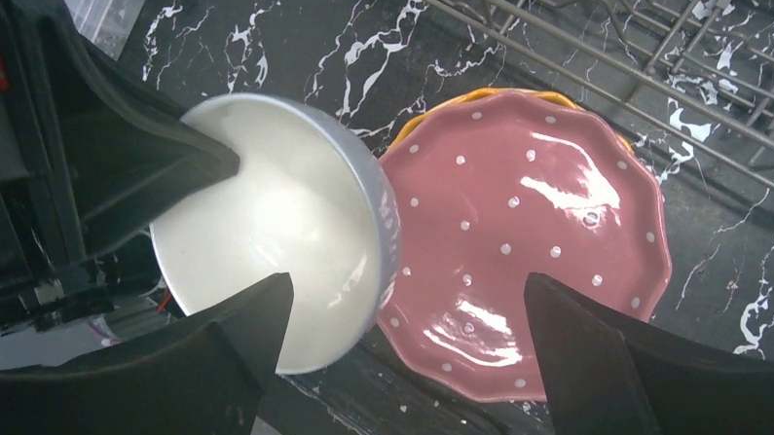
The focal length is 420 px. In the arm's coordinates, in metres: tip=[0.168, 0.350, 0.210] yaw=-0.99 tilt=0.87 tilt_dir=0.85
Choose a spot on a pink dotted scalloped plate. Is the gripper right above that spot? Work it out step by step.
Pink dotted scalloped plate: at (529, 197)
Where the gripper would land: (470, 246)
Offset right in the image: about 0.038 m
Offset up in the image: about 0.032 m
Image right, in the arm's axes = (cos(yaw), sin(yaw)) = (cos(-0.99), sin(-0.99)) = (0.549, -0.836)
Image up, in the arm's axes = (-sin(yaw), cos(yaw)) = (0.836, 0.549)
Move = offset right * image right + offset up * image up = 0.038 * (0.549, -0.836) + 0.032 * (0.836, 0.549) = (0.048, -0.014) m
Goal = tip + move = (0.168, 0.350) + (0.048, -0.014) = (0.216, 0.336) m
Distance to move = sqrt(0.048^2 + (-0.014)^2) = 0.050 m
Lined up (within 0.02 m)? 0.050 >= 0.02, so no
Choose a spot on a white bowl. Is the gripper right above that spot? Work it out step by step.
White bowl: at (299, 218)
Where the gripper would land: (470, 246)
Offset right in the image: about -0.075 m
Offset up in the image: about 0.021 m
Image right, in the arm's axes = (cos(yaw), sin(yaw)) = (cos(-0.99), sin(-0.99)) = (0.549, -0.836)
Image up, in the arm's axes = (-sin(yaw), cos(yaw)) = (0.836, 0.549)
Move = offset right * image right + offset up * image up = -0.075 * (0.549, -0.836) + 0.021 * (0.836, 0.549) = (-0.024, 0.074) m
Goal = tip + move = (0.168, 0.350) + (-0.024, 0.074) = (0.144, 0.424) m
Distance to move = sqrt((-0.024)^2 + 0.074^2) = 0.078 m
Lined up (within 0.02 m)? 0.078 >= 0.02, so no
